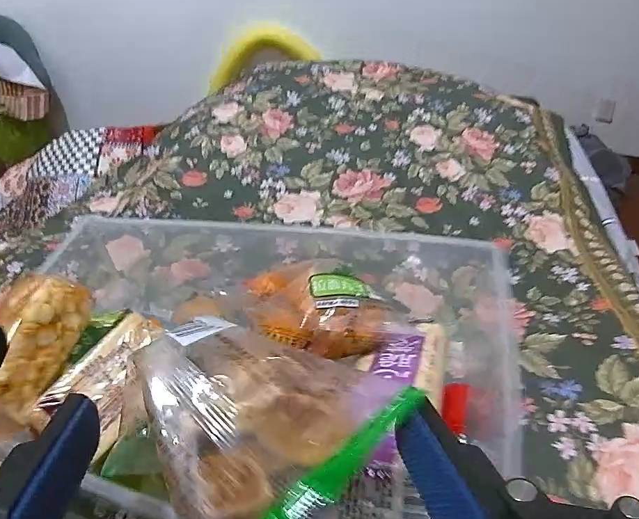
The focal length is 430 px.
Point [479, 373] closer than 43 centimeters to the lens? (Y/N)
Y
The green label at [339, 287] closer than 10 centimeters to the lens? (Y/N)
N
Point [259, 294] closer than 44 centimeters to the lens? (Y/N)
Y
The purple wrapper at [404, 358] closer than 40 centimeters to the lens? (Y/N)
Y
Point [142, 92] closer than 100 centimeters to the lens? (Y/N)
N
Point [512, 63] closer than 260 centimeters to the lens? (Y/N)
Y
